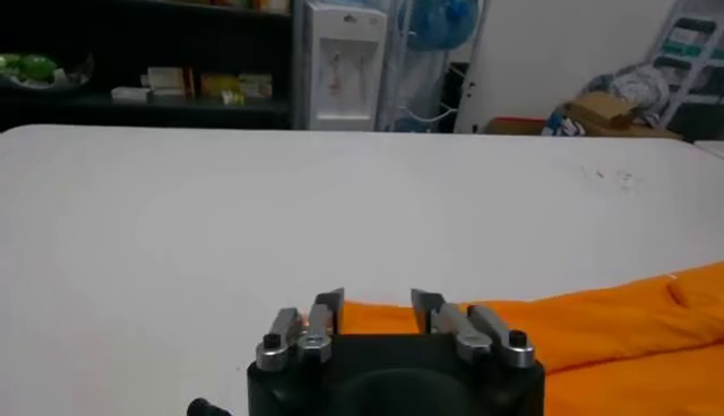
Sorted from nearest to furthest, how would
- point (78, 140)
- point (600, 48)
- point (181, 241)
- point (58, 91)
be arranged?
point (181, 241), point (78, 140), point (58, 91), point (600, 48)

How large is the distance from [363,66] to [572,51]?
137.2 centimetres

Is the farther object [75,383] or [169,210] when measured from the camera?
[169,210]

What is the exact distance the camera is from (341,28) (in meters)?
1.415

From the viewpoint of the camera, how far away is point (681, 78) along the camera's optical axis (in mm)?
2135

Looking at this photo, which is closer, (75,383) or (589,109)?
(75,383)

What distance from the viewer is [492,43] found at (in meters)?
1.991

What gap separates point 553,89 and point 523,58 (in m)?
0.325

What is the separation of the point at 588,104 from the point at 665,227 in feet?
6.371

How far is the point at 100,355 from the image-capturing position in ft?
0.827

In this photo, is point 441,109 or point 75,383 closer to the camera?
point 75,383

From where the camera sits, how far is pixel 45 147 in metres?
0.474

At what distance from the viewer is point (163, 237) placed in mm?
357

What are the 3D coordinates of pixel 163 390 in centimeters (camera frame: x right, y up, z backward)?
(-13.0, -11.5, -23.7)

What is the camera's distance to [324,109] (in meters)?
1.601

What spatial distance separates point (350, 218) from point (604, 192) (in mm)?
391

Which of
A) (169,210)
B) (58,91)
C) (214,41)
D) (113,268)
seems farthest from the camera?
(214,41)

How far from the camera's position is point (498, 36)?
1977mm

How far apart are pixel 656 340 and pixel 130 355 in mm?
408

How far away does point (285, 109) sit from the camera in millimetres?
1656

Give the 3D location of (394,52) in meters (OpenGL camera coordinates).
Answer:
(0.144, 0.792, -1.849)

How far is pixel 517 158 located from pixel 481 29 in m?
1.204

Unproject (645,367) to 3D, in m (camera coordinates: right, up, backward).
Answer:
(0.217, -0.121, -0.285)
